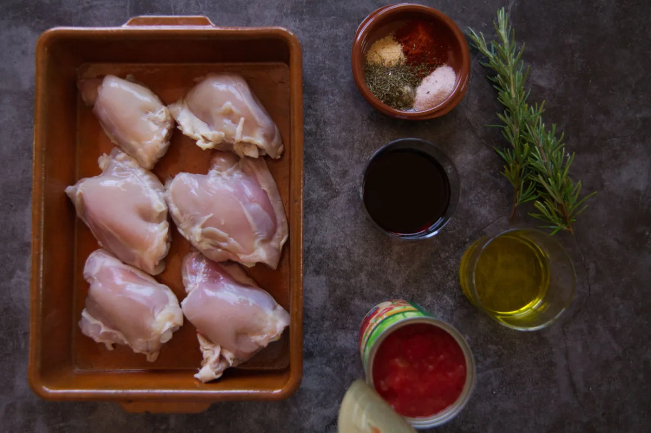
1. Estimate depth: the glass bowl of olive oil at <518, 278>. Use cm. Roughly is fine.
Roughly 49 cm from the viewpoint.
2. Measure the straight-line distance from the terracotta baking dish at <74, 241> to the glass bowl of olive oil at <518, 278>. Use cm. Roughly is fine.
My estimate is 36 cm.
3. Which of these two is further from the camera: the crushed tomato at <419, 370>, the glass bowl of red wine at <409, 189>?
I'd go with the glass bowl of red wine.
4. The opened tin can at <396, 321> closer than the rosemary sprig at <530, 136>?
Yes
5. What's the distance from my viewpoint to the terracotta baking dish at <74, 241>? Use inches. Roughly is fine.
Maybe 20 in.
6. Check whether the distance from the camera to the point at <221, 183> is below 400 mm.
No
